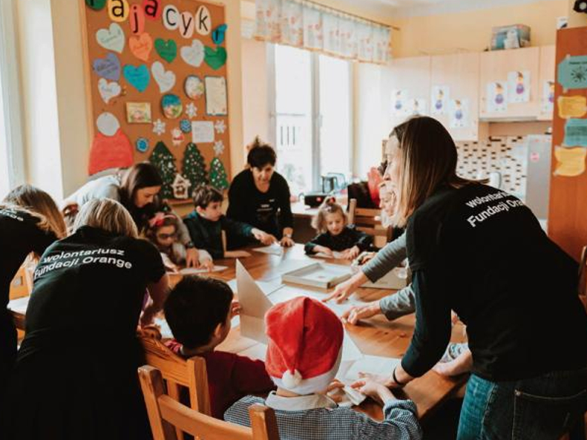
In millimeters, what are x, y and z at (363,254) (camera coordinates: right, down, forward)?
(322, 156, 2734)

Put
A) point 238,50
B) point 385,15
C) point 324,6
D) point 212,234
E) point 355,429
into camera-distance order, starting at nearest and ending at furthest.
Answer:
point 355,429 < point 212,234 < point 238,50 < point 324,6 < point 385,15

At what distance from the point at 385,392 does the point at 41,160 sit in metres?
2.49

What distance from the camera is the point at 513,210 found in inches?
53.4

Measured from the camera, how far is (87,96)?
3.20m

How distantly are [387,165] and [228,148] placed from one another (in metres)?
2.67

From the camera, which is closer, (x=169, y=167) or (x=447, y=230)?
(x=447, y=230)

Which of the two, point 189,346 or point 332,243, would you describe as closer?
point 189,346

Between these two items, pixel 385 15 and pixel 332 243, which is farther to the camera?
pixel 385 15

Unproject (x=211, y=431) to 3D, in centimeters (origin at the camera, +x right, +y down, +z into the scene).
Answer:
(-14, 36, 103)

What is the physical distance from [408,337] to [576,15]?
263 cm

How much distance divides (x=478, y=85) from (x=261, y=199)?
2924 millimetres

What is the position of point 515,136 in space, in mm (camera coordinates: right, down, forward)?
(2153, -814, 5801)

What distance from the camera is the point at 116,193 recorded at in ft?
9.37

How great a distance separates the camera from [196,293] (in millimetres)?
1507

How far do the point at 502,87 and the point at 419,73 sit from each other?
0.84 m

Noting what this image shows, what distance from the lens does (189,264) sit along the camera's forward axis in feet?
9.18

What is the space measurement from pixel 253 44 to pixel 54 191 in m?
2.28

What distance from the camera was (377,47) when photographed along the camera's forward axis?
19.6ft

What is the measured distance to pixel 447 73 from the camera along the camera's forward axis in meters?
5.77

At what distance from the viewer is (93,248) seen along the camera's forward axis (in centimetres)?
165

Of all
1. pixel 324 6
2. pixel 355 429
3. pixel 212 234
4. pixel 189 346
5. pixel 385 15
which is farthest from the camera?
pixel 385 15

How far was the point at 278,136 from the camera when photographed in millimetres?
5442
